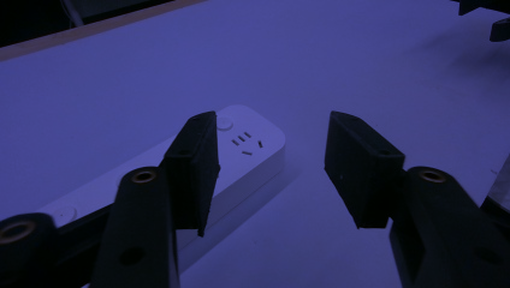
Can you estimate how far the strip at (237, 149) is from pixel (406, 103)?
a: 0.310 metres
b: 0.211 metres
b
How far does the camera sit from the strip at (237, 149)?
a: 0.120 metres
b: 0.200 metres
b
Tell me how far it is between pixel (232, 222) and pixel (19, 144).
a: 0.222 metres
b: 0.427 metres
a
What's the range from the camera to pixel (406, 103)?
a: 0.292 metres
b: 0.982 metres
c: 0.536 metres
a
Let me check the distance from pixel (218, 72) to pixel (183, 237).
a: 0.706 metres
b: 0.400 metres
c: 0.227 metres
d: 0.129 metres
c
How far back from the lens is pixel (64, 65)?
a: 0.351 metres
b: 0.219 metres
a
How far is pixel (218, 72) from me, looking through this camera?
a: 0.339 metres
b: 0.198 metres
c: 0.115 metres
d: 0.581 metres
a
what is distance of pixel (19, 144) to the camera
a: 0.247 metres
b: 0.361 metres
a
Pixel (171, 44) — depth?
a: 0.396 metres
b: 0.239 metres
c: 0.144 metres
a
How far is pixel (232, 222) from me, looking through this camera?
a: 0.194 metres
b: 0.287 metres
a
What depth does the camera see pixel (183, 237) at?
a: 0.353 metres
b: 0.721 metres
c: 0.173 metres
c
